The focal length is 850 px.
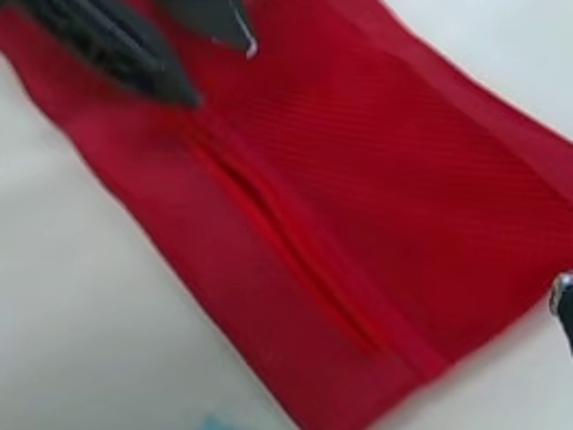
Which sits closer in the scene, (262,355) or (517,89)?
(262,355)

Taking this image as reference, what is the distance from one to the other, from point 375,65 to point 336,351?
0.15 meters

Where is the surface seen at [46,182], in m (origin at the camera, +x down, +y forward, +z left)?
(-0.013, 0.314, 0.092)

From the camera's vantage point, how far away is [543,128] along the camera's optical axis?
36.8cm

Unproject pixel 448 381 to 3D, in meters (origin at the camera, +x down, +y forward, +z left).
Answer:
(0.055, 0.282, -0.052)

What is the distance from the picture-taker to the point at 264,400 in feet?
0.88

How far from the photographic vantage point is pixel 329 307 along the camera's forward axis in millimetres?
290

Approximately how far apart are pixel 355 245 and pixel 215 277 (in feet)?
0.17

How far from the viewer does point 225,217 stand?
30.9 cm

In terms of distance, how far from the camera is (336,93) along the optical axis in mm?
359

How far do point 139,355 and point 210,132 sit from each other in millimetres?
101

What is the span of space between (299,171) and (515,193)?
0.08 m

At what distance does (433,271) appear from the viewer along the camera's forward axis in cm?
30.7

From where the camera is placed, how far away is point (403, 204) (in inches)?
12.79

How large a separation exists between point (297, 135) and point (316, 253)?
59 millimetres

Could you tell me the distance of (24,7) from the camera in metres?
0.30

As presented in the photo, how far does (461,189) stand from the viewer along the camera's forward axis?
1.099ft

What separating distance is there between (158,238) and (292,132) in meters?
0.07

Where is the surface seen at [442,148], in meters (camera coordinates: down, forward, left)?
(-0.027, 0.349, -0.061)
